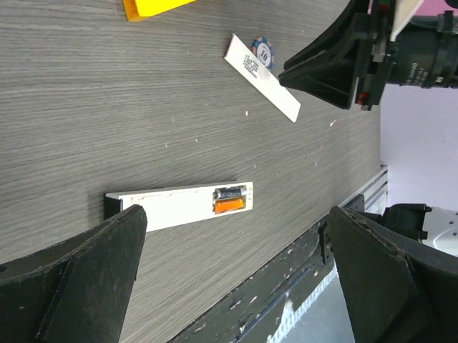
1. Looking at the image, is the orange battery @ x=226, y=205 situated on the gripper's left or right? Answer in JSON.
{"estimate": "left"}
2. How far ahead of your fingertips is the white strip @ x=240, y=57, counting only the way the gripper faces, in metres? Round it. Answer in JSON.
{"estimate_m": 0.22}
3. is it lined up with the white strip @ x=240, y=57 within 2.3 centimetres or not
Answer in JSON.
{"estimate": false}
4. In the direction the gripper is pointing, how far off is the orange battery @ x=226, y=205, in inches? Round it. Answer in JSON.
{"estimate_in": 3}
